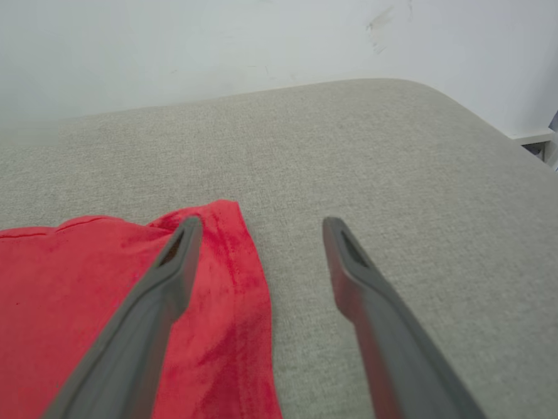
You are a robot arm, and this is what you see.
Q: distance from camera to point [479, 370]? Answer in a sentence.
A: The camera is 0.144 m from point [479, 370].
Q: Which object, point [248, 50] or point [484, 89], has more distance to the camera? Answer in a sentence.
A: Point [484, 89] is further.
Q: In this picture, how far from the camera is the white wall @ [108, 49]? Tell me briefly.
A: Roughly 0.476 m from the viewpoint.
Q: Is point [418, 267] nearer the camera than point [188, 263] is?
A: No.
